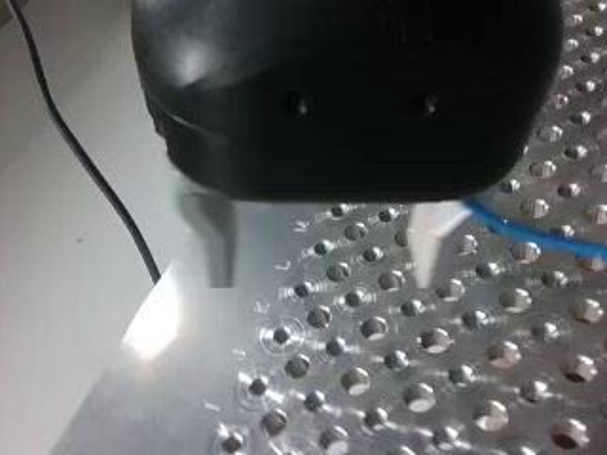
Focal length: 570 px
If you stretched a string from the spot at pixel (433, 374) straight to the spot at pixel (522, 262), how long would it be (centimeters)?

5.1 centimeters.

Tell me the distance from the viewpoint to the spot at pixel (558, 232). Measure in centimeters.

20.0 centimeters.

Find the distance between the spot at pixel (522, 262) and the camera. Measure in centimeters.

19.5 centimeters.

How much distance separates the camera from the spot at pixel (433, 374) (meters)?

0.177 meters.

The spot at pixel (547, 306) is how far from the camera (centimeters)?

18.2 centimeters.

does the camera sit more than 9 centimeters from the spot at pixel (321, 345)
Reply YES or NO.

YES.

